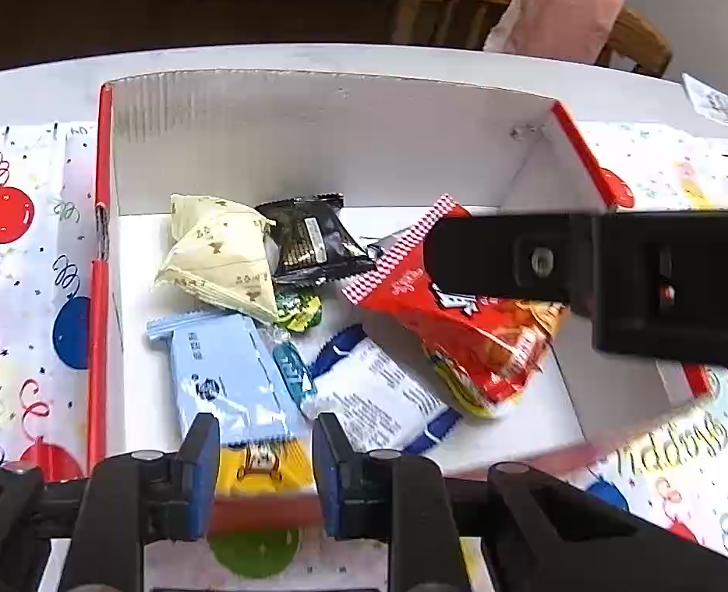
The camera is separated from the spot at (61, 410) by 27 cm.
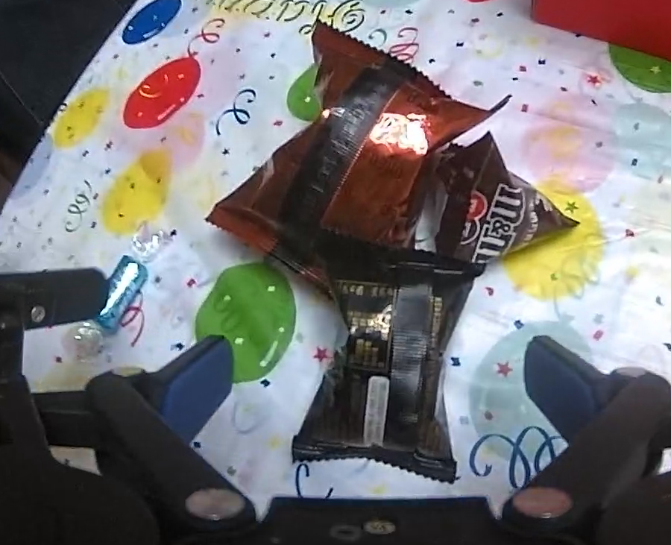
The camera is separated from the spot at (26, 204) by 28 cm.
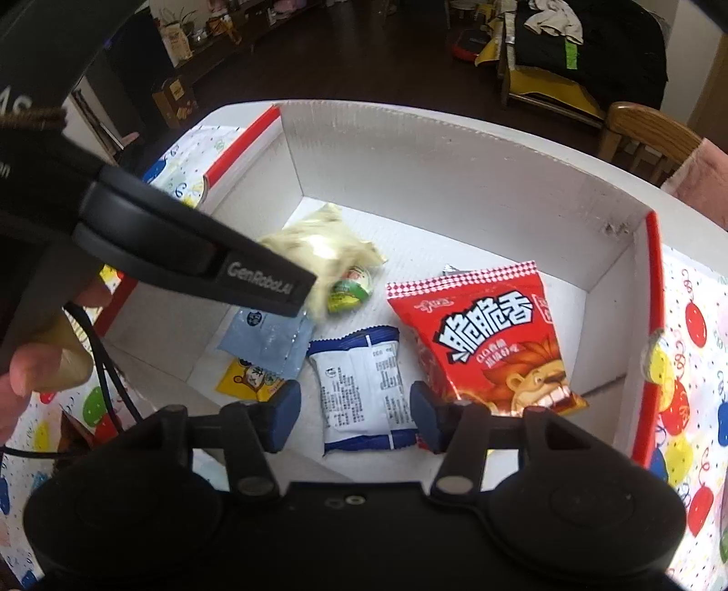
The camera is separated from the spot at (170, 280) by 7 cm.
